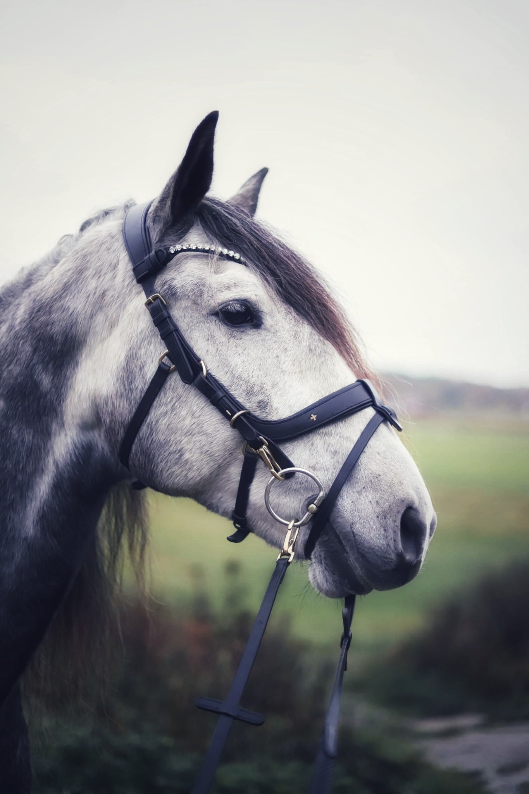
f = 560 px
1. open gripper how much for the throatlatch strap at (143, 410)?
1.5 centimeters
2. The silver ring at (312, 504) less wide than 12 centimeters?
yes
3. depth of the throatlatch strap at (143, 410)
74.5 centimeters
